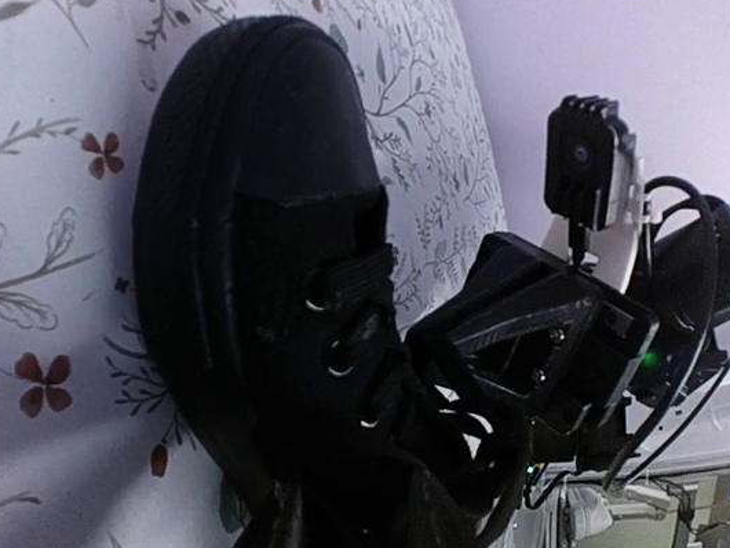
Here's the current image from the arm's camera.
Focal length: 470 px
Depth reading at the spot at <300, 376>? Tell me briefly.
Looks like 9.6 centimetres.
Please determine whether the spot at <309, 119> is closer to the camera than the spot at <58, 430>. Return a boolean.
False
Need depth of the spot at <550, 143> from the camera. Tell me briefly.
Approximately 19.3 centimetres.
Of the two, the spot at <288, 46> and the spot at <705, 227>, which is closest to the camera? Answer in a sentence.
The spot at <288, 46> is closer.
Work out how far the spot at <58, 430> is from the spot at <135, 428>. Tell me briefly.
About 2.1 centimetres, straight-line.
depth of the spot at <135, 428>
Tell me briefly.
9.7 centimetres.
